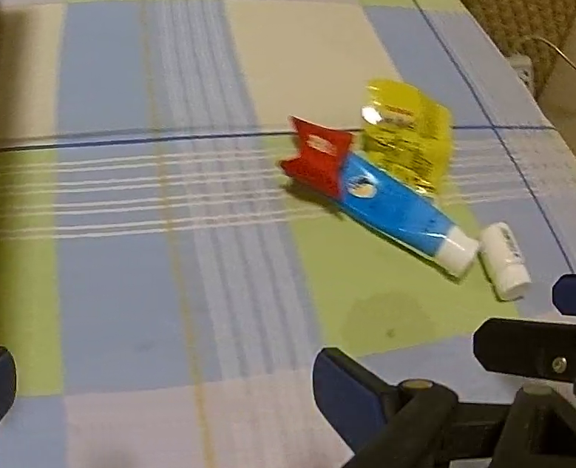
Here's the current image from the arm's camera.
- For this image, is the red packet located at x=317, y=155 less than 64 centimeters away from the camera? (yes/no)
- yes
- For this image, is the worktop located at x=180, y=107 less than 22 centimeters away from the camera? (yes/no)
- no
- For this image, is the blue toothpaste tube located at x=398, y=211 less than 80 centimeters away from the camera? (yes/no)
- yes
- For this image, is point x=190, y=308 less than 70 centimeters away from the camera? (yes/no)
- yes
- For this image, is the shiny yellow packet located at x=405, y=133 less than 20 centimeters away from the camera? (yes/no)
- no
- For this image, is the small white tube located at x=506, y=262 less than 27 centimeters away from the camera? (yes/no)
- no
